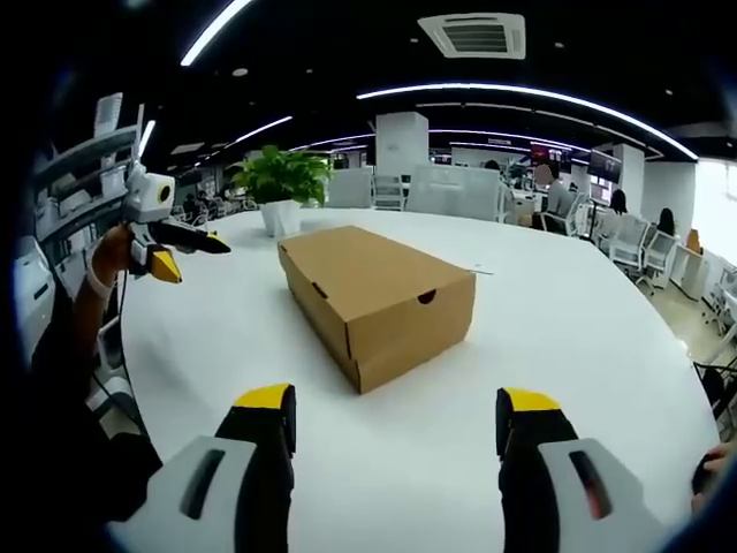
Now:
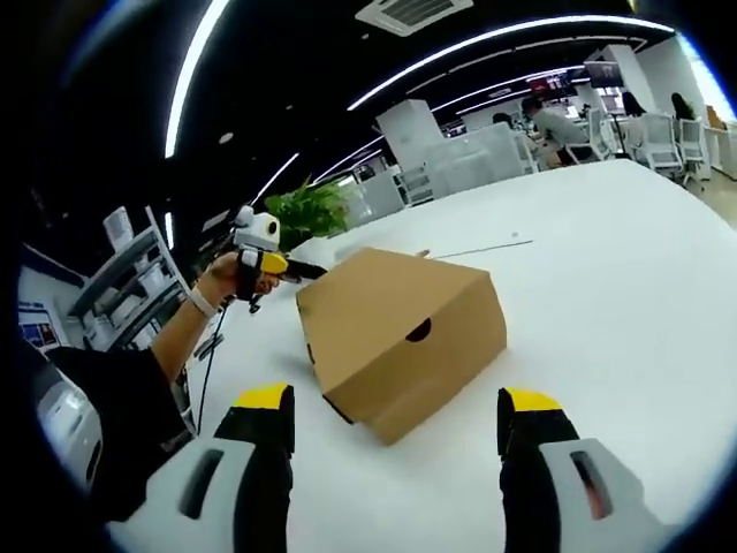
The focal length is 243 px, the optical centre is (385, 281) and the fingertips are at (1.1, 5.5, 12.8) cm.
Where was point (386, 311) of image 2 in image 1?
[389, 277]
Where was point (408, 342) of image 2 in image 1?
[417, 302]
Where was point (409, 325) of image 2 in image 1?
[414, 291]
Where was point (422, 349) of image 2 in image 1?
[419, 313]
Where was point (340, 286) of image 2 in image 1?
[331, 246]
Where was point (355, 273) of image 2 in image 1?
[346, 240]
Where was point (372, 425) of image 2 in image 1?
[360, 368]
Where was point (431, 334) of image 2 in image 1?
[429, 303]
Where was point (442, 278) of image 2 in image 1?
[436, 267]
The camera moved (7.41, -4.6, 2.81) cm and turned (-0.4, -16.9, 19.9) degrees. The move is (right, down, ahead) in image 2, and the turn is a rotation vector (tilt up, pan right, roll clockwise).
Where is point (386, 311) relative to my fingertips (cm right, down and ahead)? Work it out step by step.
In image 1: (389, 277)
Lens distortion: small
Corrected for the turn = (389, 277) rotated by (0.4, 16.9, -19.9) degrees = (460, 261)
Disparity in x = 460 - 386 = 74 px
Pixels from centre = 460 - 385 = 75 px
Depth = (focal length * move right - pixels from centre * move ahead) / disparity = (243 * 7.41 - 75 * 2.81) / 74 = (1800.63 - 210.75) / 74 = 1589.88 / 74 = 21.5 cm
Right of the camera = (x - centre x) * depth / focal length = (386 - 385) * 21.5 / 243 = 0.1 cm
Down from the camera = (y - centre y) * depth / focal length = (311 - 281) * 21.5 / 243 = 2.7 cm
Offset = (right, down, depth) - fingertips = (0.1, 2.7, 21.5) - (1.1, 5.5, 12.8) = (-1.0, -2.8, 8.7) cm
Between the fingers? no
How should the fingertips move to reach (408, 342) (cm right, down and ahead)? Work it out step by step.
In image 1: (417, 302)
Lens distortion: small
Corrected for the turn = (417, 302) rotated by (0.4, 16.9, -19.9) degrees = (499, 276)
Disparity in x = 499 - 408 = 91 px
Pixels from centre = 499 - 385 = 114 px
Depth = (focal length * move right - pixels from centre * move ahead) / disparity = (243 * 7.41 - 114 * 2.81) / 91 = (1800.63 - 320.34) / 91 = 1480.29 / 91 = 16.3 cm
Right of the camera = (x - centre x) * depth / focal length = (408 - 385) * 16.3 / 243 = 1.5 cm
Down from the camera = (y - centre y) * depth / focal length = (342 - 281) * 16.3 / 243 = 4.1 cm
Offset = (right, down, depth) - fingertips = (1.5, 4.1, 16.3) - (1.1, 5.5, 12.8) = (0.4, -1.4, 3.5) cm
Between the fingers? no
